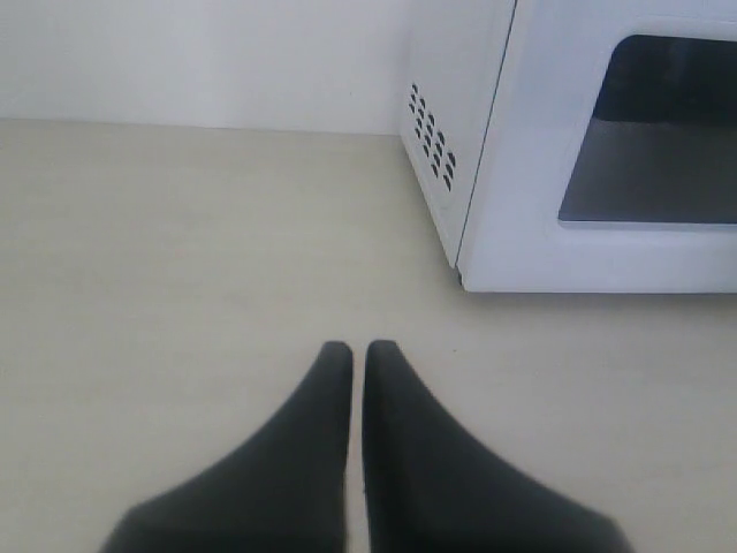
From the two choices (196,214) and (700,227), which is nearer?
(700,227)

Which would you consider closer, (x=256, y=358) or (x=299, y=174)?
(x=256, y=358)

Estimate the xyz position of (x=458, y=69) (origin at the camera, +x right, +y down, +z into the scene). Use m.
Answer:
(0.069, -0.135, 0.423)

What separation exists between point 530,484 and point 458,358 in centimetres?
31.9

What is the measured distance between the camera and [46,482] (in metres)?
0.286

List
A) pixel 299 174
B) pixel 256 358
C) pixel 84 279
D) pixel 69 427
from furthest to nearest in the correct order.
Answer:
pixel 299 174 > pixel 84 279 > pixel 256 358 > pixel 69 427

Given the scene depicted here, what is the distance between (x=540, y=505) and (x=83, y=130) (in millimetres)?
663

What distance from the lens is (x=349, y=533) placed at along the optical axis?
28.1 cm

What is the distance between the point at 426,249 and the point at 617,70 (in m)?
0.207

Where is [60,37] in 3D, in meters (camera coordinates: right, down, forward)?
(-0.298, -0.208, 0.558)

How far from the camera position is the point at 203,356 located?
0.362 meters

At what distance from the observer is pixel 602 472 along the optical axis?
31.5cm

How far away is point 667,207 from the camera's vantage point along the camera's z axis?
389 millimetres

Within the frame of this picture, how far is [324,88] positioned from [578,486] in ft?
1.516

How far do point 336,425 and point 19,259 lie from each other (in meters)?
0.432

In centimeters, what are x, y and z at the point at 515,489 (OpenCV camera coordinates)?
(1.7, 2.7, 6.5)

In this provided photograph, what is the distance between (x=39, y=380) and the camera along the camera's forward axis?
33.7 cm

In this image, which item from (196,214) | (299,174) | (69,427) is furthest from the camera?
(299,174)

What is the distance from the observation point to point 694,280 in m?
0.421

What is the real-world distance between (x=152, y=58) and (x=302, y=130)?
0.555 feet

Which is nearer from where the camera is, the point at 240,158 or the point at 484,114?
the point at 484,114

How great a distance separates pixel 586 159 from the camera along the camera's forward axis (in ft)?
1.219

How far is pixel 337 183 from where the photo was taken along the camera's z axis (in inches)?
22.32
